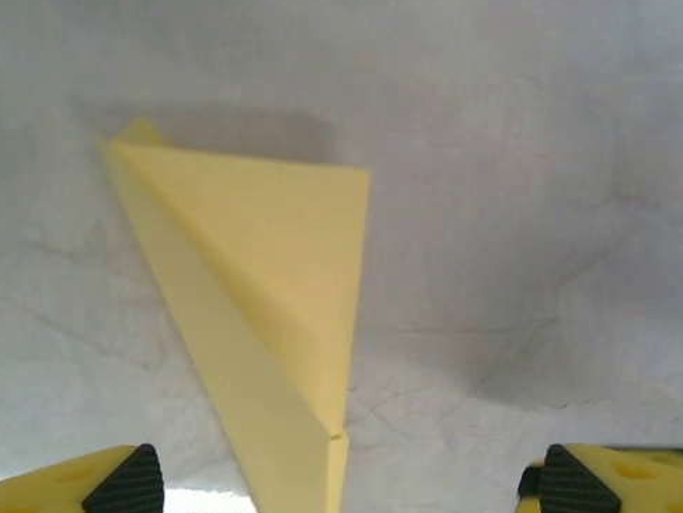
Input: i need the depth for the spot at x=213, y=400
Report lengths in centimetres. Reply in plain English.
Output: The spot at x=213, y=400 lies at roughly 19.4 centimetres from the camera.
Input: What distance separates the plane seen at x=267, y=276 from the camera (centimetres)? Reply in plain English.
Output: The plane seen at x=267, y=276 sits 19.6 centimetres from the camera.
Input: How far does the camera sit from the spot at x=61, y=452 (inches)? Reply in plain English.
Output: From the viewpoint of this photo, the spot at x=61, y=452 is 6.6 inches away.
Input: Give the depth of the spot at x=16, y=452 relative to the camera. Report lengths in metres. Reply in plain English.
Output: From the lens, the spot at x=16, y=452 is about 0.162 metres away.
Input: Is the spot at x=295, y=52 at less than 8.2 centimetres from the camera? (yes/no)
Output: No.
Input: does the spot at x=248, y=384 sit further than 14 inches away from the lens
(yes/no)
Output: No.
